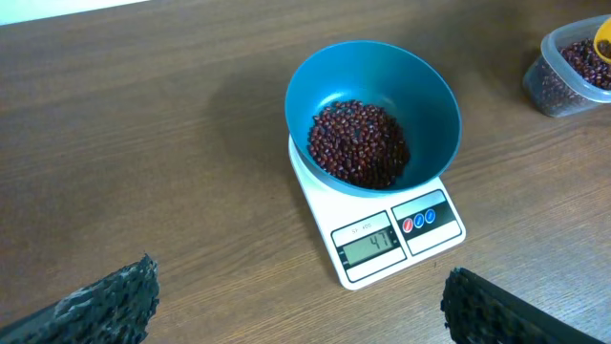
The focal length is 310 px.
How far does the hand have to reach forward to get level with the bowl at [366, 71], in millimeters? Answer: 295 mm
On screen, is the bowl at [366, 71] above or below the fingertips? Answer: above
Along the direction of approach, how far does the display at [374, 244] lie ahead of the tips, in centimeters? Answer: 18.9 cm
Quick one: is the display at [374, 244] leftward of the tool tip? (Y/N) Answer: N
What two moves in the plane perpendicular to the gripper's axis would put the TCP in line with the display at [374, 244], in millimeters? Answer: 72 mm right, 139 mm down
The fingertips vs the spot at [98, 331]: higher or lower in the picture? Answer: higher
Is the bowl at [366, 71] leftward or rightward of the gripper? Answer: right
